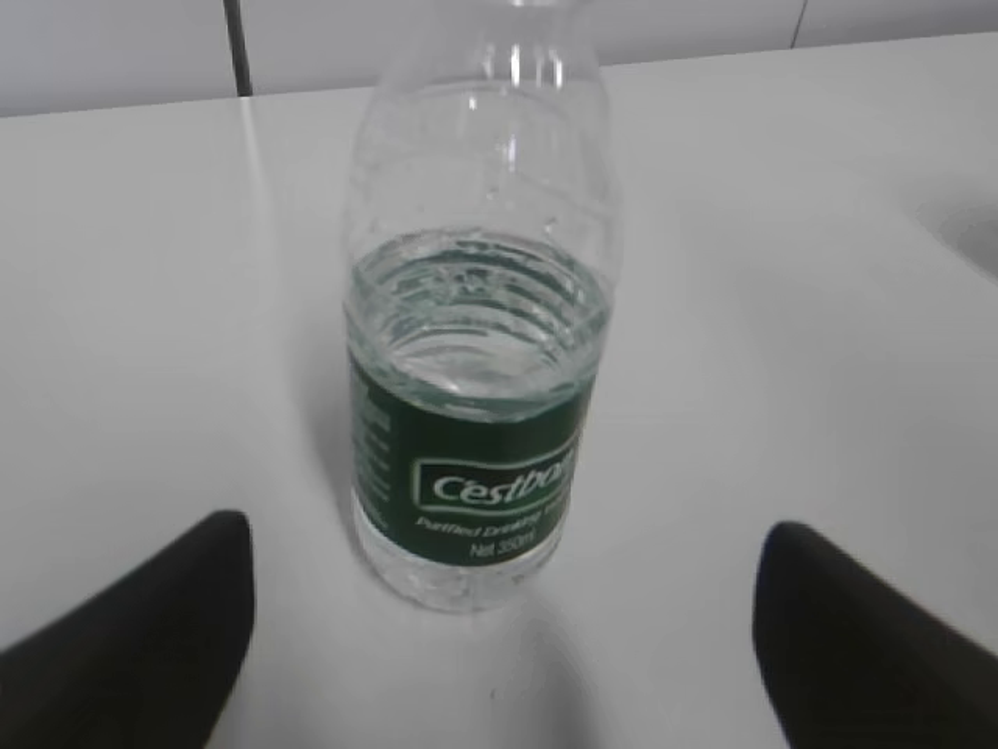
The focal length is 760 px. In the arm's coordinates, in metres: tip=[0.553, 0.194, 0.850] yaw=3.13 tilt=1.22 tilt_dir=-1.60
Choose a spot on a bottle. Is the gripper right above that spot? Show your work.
Bottle: at (476, 406)
Going straight down, the gripper lands: below the image
Error right in the image: about -0.007 m
Error up in the image: about 0.037 m
Image right, in the arm's axes = (cos(yaw), sin(yaw)) = (cos(3.13), sin(3.13)) = (-1.000, 0.012)
Image up, in the arm's axes = (-sin(yaw), cos(yaw)) = (-0.012, -1.000)
Move = error right * image right + error up * image up = -0.007 * (-1.000, 0.012) + 0.037 * (-0.012, -1.000) = (0.007, -0.037) m
New position = tip + move = (0.553, 0.194) + (0.007, -0.037) = (0.560, 0.157) m
Distance to move = sqrt(0.007^2 + (-0.037)^2) = 0.038 m
Lined up (within 0.02 m)? 0.038 >= 0.02, so no
